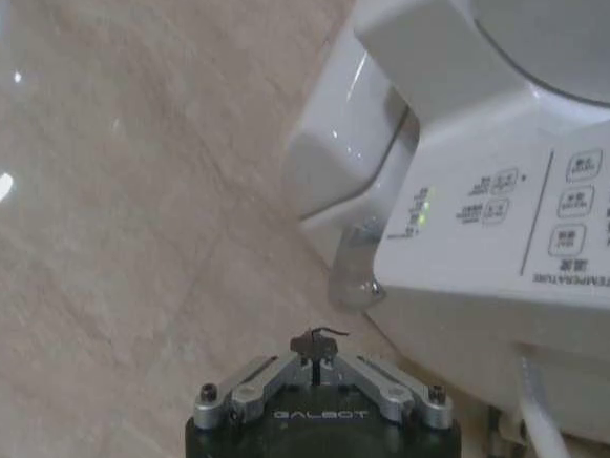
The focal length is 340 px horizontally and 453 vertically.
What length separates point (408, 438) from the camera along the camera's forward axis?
11.1cm

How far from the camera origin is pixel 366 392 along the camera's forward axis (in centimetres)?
13.2

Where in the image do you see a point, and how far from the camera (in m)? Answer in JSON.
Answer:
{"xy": [317, 348], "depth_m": 0.170}

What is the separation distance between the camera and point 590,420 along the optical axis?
26.1 centimetres

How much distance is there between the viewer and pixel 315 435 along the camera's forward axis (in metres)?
0.106

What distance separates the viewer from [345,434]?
106mm

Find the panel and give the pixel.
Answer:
[527, 228]

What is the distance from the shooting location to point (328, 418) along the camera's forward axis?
0.114 m
